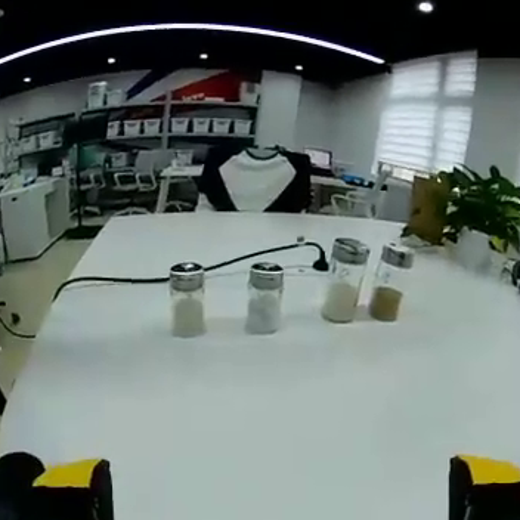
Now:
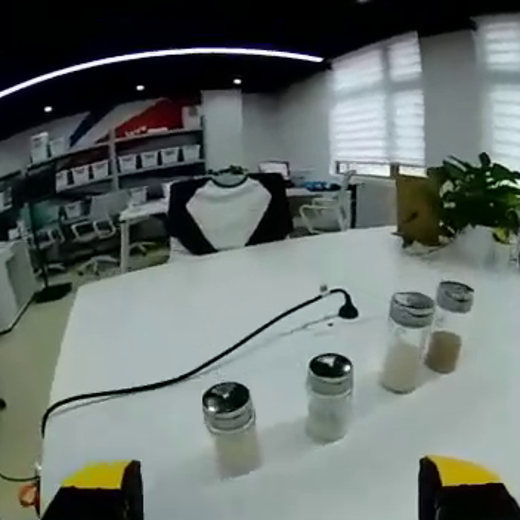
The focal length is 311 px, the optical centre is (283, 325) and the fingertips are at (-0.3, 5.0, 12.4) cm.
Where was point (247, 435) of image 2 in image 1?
[197, 302]
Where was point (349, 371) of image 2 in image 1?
[280, 274]
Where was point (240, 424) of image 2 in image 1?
[192, 288]
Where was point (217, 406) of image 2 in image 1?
[179, 271]
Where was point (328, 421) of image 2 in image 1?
[259, 314]
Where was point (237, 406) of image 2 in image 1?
[191, 271]
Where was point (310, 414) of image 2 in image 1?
[249, 309]
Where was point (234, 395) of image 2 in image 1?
[192, 268]
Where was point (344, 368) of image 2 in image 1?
[278, 272]
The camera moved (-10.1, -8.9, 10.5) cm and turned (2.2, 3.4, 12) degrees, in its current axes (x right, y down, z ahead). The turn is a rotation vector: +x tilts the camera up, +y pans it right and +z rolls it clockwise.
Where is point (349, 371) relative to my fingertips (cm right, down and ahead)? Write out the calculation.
Match in image 1: (280, 274)
Lens distortion: small
Without the rotation = (280, 274) rotated by (-2.2, -3.4, -12) degrees = (252, 290)
Disparity in x = 252 − 349 = -97 px
Pixels from centre = 252 − 283 = -31 px
Depth = (focal length × move right − pixels from centre × move ahead) / disparity = (311 × (-10.1) − (-31) × 10.5) / (-97) = (-3141.1 − (-325.5)) / (-97) = -2815.6 / (-97) = 29.0 cm
Right of the camera = (x − centre x) × depth / focal length = (349 − 283) × 29.0 / 311 = 6.2 cm
Down from the camera = (y − centre y) × depth / focal length = (371 − 325) × 29.0 / 311 = 4.3 cm
Offset = (right, down, depth) − fingertips = (6.2, 4.3, 29.0) − (-0.3, 5.0, 12.4) = (6.5, -0.7, 16.6) cm
Between the fingers? no
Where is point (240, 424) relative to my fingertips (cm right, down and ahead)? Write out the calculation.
Match in image 1: (192, 288)
Lens distortion: small
Without the rotation = (192, 288) rotated by (-2.2, -3.4, -12) degrees = (167, 321)
Disparity in y = 321 − 424 = -103 px
Pixels from centre = 321 − 325 = -4 px
Depth = (focal length × move down − pixels from centre × move ahead) / disparity = (311 × (-8.9) − (-4) × 10.5) / (-103) = (-2767.9 − (-42)) / (-103) = -2725.9 / (-103) = 26.5 cm
Right of the camera ≈ -3.9 cm
Down from the camera ≈ 8.8 cm
Offset = (right, down, depth) − fingertips = (-3.9, 8.8, 26.5) − (-0.3, 5.0, 12.4) = (-3.6, 3.8, 14.1) cm
Between the fingers? no
